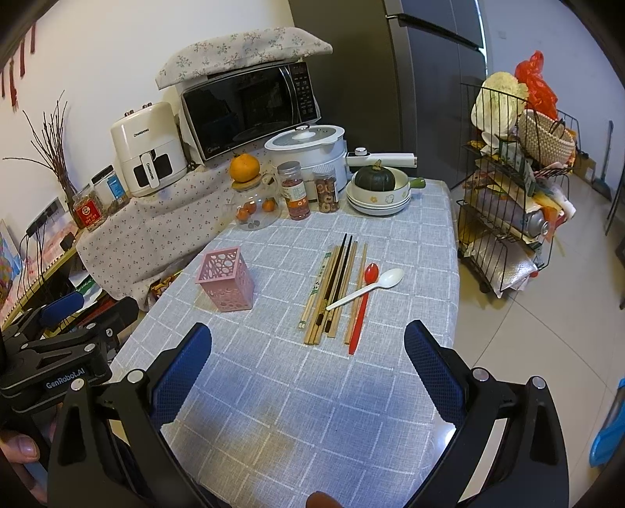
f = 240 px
How far is the white plastic spoon at <365, 289> from me, looking through this camera (m)? No need to be exact. Tell me briefly.
=> Roughly 0.41 m.
How far off is the white plastic spoon at <365, 289> from the spot at pixel <286, 286> (m)? No need to be exact. Tell me briefly.
=> Around 0.16 m, point to point.
For the log: distance between the spot at pixel <491, 195> and the spot at pixel <363, 425> (m)? No need to be exact. Tell me briefly.
=> roughly 0.61 m
In this picture, how far from the camera is the spot at pixel <491, 195> (m)? No need to be exact. Tell me briefly.
=> 0.48 m from the camera.
Does the spot at pixel <256, 324> or the spot at pixel <320, 103> sit farther from the camera? Answer in a sentence.
=> It would be the spot at pixel <320, 103>.
How far away from the viewer does the spot at pixel <363, 425> sit (m)? No need to be exact. Tell me briefly.
=> Looks like 0.26 m.
distance the spot at pixel <320, 103> and the spot at pixel <411, 226>
[m] No need to be exact. Tell me briefly.
=> Around 0.77 m.
What's the z-distance of the spot at pixel <454, 154> from the camera (m)? No need to be exact. Tell me briefly.
=> Around 0.91 m.
